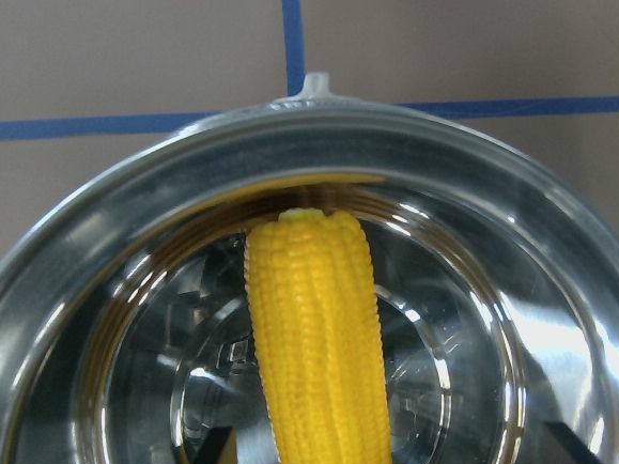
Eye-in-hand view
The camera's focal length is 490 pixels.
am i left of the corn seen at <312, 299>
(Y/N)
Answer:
N
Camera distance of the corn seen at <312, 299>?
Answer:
I'd estimate 18.0 centimetres.
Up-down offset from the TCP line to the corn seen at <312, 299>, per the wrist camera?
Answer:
Approximately 4.0 centimetres up.
